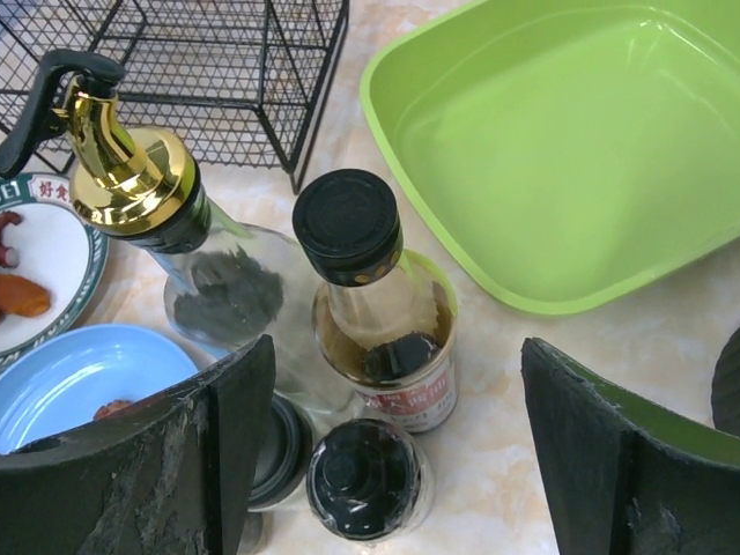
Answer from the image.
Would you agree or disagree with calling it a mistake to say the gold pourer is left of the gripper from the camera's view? disagree
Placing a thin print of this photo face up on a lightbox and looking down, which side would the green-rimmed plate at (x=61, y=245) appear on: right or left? left
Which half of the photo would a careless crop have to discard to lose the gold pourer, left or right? left
